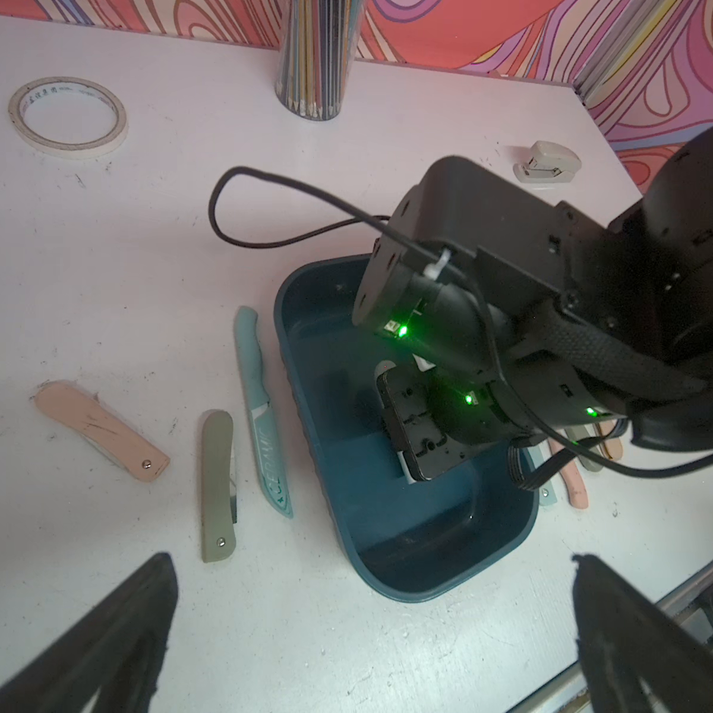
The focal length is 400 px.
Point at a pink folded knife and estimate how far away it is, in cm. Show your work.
Position in the image: (103, 428)
Edges: (40, 384), (164, 470)
Span in the image = √((164 − 40)² + (470 − 384)²) = 151 px
Physical span ≈ 10.4 cm
Distance = focal length × physical span ÷ span in the image = 400 × 10.4 ÷ 151 = 27.5 cm
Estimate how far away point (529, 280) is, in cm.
12.9
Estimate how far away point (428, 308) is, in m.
0.143
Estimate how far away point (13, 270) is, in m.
0.310
